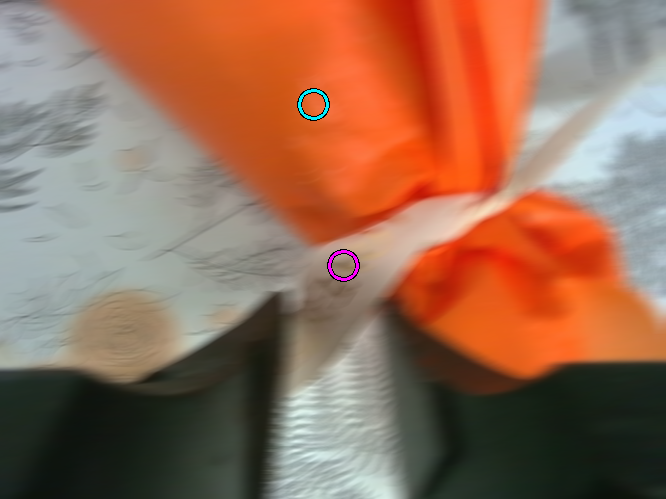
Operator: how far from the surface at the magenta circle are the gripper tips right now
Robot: 28 mm
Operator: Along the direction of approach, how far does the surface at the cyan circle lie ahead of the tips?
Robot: 29 mm
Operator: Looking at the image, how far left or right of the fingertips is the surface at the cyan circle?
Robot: left 6 mm
